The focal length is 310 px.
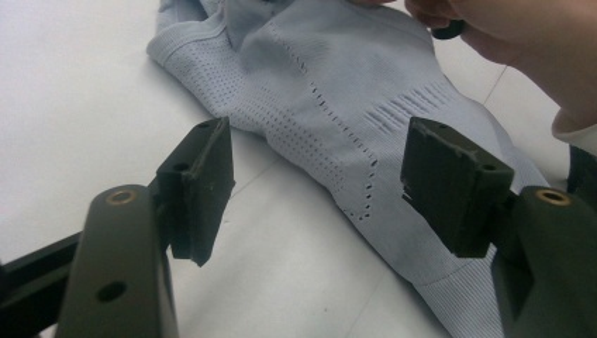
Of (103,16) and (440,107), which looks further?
(103,16)

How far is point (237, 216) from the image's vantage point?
0.166m

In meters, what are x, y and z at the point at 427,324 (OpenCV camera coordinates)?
(0.074, 0.089, 0.174)

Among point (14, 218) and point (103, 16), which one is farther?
point (103, 16)

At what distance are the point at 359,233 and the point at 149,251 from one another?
0.147m

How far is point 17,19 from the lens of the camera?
0.581 ft

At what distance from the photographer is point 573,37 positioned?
0.542 ft

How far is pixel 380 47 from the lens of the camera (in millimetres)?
173

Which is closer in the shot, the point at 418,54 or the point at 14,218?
the point at 14,218

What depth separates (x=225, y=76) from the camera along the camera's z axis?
0.193 metres

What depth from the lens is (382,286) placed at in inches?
6.91

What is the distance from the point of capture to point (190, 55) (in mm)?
185

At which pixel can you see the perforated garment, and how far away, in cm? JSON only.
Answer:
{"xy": [338, 90], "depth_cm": 17.0}

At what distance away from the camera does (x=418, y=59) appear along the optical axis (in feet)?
0.569

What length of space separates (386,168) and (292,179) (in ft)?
0.191

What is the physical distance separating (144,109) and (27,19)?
88 millimetres

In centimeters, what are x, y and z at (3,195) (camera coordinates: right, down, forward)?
(-12.8, 1.1, 13.2)

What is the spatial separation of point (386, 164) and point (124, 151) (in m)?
0.139
